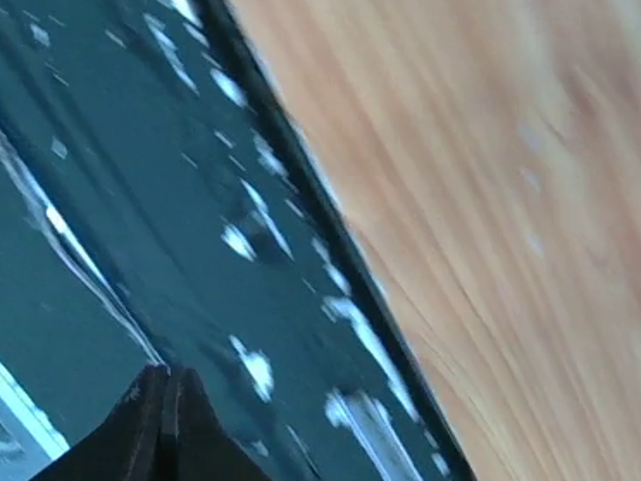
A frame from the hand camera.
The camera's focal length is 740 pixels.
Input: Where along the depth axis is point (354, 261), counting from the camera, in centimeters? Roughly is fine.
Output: Point (354, 261) sits about 20 cm away.
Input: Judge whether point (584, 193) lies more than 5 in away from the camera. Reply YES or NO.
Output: YES
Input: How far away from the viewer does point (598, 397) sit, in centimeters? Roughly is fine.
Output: Depth: 21 cm.
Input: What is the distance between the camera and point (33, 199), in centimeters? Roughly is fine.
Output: The camera is 20 cm from point (33, 199).
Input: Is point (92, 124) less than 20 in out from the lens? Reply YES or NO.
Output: YES
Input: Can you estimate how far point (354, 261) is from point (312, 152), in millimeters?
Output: 32 mm or so.
